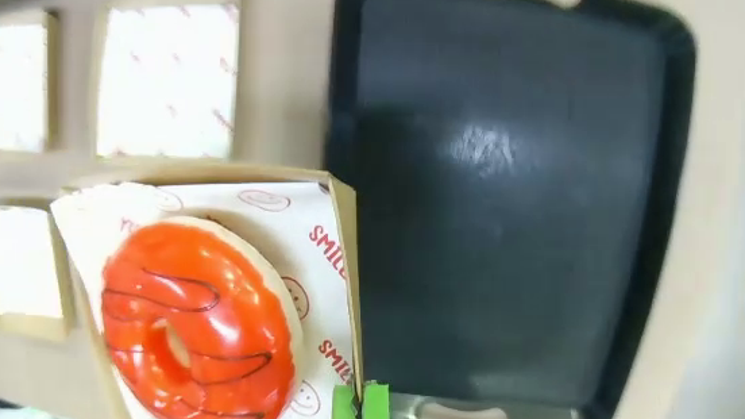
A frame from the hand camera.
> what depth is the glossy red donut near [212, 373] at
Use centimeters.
Roughly 14.9 cm.
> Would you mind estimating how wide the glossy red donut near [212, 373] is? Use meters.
I'd estimate 0.073 m.
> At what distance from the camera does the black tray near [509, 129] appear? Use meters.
Approximately 0.352 m.
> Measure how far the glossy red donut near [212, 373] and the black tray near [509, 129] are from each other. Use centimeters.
Around 30.0 cm, point to point.
